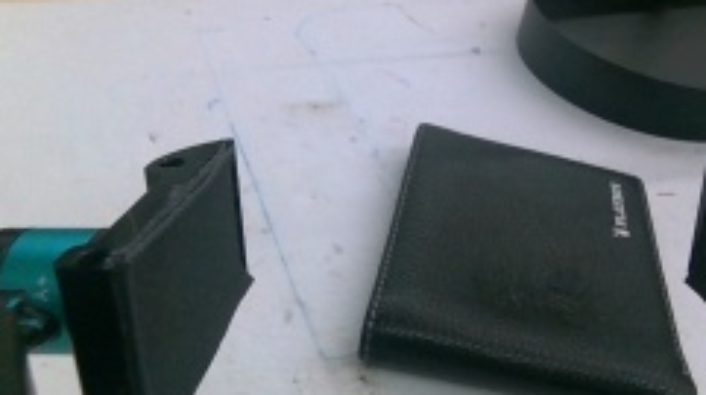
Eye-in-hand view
The black wallet at pixel column 519, row 302 has a depth from the camera of 19.6 cm.
The true width of the black wallet at pixel column 519, row 302 is 9.3 cm.
